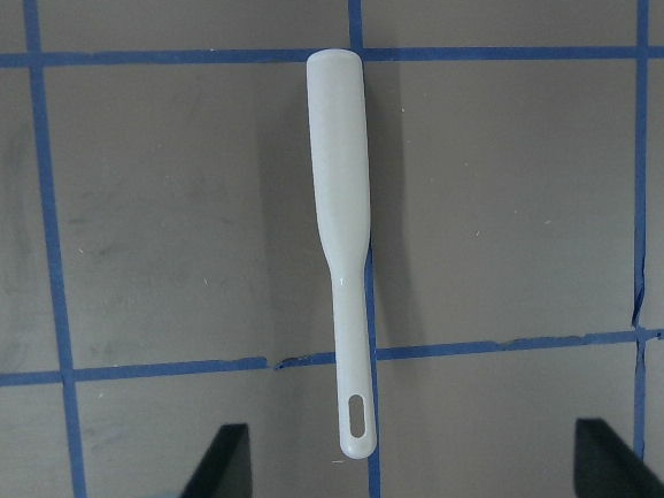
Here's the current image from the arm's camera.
Operator: Does the brush lie on the left-hand or right-hand side of the gripper?
Robot: left
Operator: How much further along its pointing direction must the tool tip go to reach the level of the brush? Give it in inches. Leave out the unit.
Robot: 8.5
Operator: wrist view, how much up or down to line the jaws with the brush? Give it in inches.
Robot: up by 1.2
